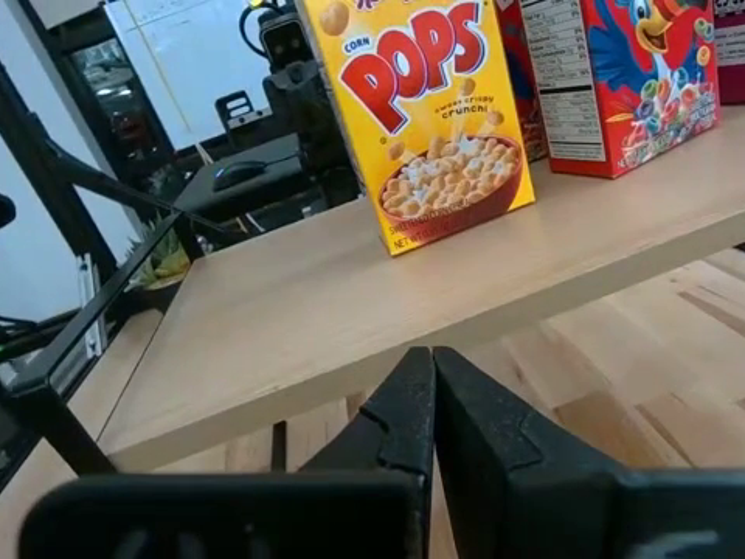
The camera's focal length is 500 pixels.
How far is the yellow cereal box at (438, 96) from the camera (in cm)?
20.7
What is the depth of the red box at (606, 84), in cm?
23.0
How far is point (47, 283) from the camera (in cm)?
259.9
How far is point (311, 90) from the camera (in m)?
0.478
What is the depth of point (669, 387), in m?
0.301
